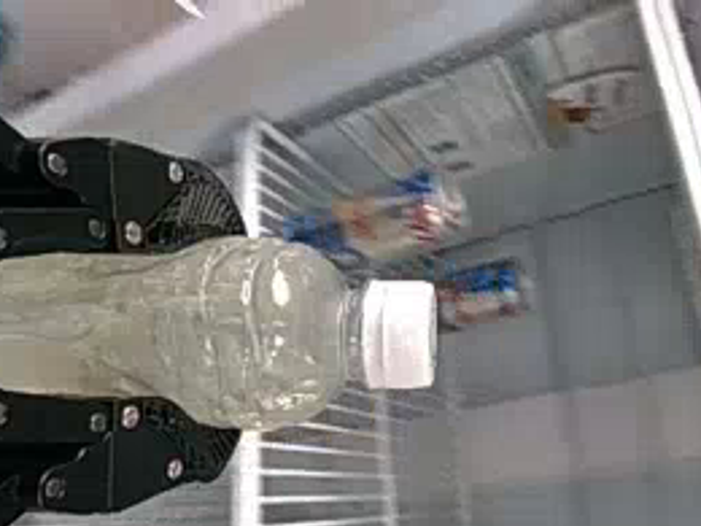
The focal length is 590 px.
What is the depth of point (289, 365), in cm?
14.5
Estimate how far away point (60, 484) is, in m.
0.12
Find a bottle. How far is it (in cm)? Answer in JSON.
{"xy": [227, 327], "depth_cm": 13.9}
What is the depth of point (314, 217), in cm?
40.0
